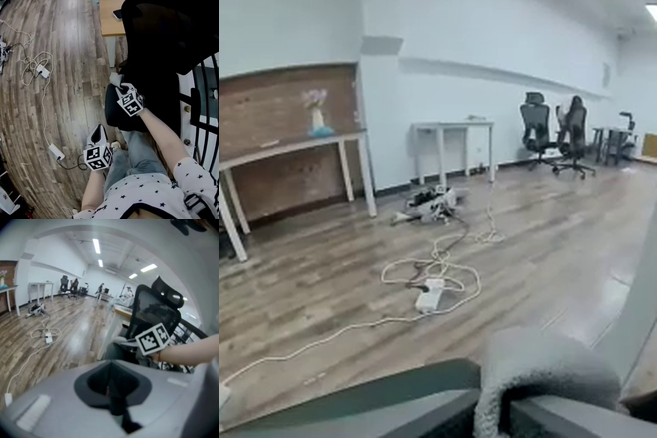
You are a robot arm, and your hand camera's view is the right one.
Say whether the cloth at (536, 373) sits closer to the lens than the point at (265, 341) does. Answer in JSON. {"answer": true}
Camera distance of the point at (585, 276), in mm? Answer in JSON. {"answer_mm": 1184}
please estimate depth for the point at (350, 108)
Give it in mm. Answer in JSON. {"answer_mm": 2691}
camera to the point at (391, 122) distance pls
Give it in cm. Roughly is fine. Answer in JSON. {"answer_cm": 282}
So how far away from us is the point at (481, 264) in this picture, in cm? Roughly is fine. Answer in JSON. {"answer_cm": 142}
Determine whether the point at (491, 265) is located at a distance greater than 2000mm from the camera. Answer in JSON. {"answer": false}
